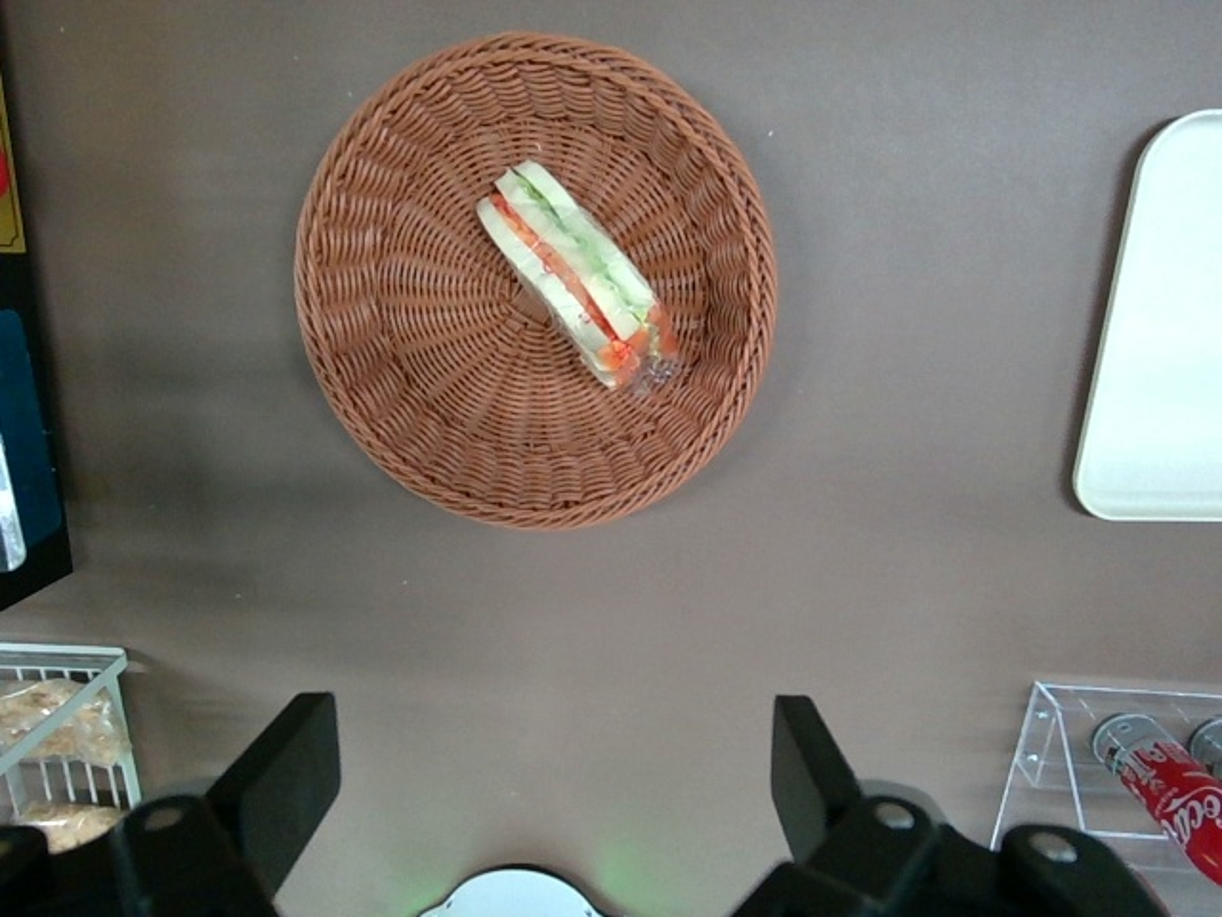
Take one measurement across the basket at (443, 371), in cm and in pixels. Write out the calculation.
Physical size ≈ 28.9 cm
Edge pixels: (296, 280), (774, 280)
Size in the image = 774 - 296 = 478 px
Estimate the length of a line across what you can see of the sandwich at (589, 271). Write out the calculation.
Physical size ≈ 4.8 cm
Edge pixels: (547, 303), (619, 249)
Size in the image = √((619 - 547)² + (303 - 249)²) = 90 px
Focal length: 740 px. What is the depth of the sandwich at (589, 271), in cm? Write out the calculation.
Depth = focal length · physical size / size in the image = 740 · 4.8 / 90 = 39.5 cm
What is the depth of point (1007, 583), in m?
0.55
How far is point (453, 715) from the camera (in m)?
0.61
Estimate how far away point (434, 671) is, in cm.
59.6
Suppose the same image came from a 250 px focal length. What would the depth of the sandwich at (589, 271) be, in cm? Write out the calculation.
Depth = focal length · physical size / size in the image = 250 · 4.8 / 90 = 13.3 cm
